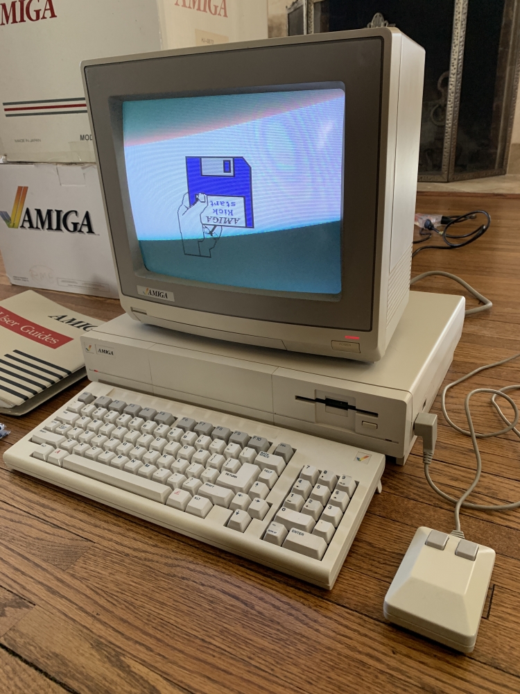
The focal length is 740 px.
The keyboard key located at 117,479 appears at a camera distance of 795 mm.
Looking at the white computer mouse located at 442,588 and the beige plastic housing located at 292,375, the camera sits closer to the white computer mouse.
The photo places the crt monitor at a depth of 810 mm.
The photo places the point at 517,383 at a depth of 965 mm.
